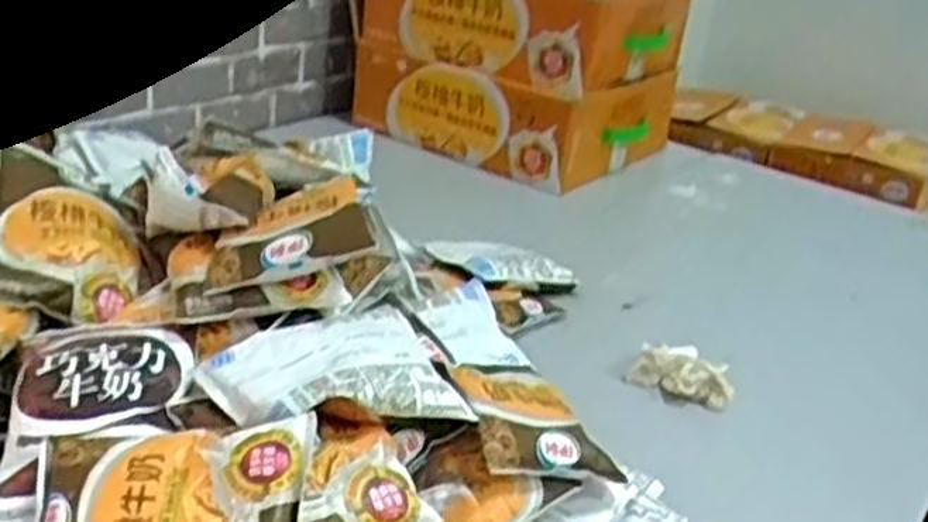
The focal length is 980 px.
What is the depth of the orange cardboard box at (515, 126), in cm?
119.0
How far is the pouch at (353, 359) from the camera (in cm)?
52.4
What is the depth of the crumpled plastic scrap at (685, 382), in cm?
72.4
